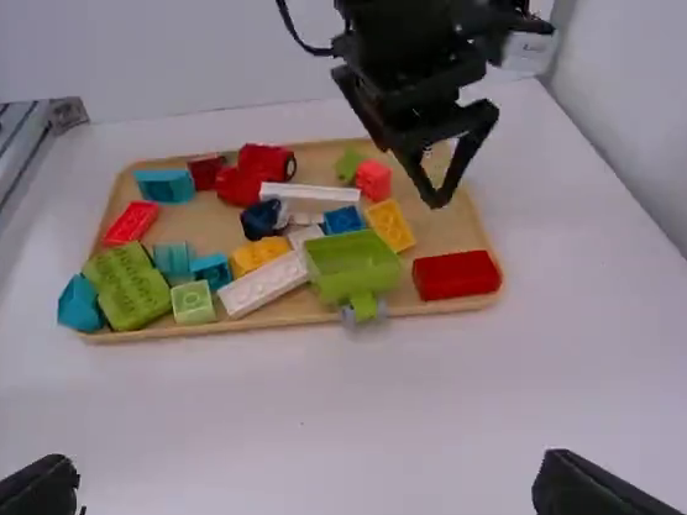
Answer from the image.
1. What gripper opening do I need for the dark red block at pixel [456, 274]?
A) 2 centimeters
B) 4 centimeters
B
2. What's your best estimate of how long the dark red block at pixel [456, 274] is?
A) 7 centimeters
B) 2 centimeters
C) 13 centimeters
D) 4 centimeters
A
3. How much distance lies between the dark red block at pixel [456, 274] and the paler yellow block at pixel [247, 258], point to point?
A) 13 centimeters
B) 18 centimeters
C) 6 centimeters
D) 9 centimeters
B
